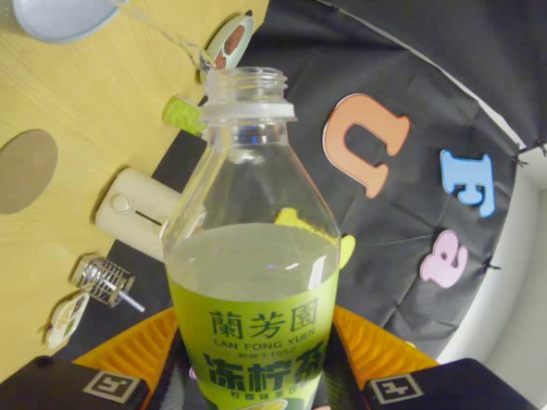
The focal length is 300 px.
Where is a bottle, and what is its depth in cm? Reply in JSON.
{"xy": [250, 233], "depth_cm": 8.7}
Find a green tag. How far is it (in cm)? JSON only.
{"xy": [254, 342], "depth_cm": 8.4}
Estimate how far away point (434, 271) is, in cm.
93.6
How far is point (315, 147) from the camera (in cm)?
86.3
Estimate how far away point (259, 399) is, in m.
0.090
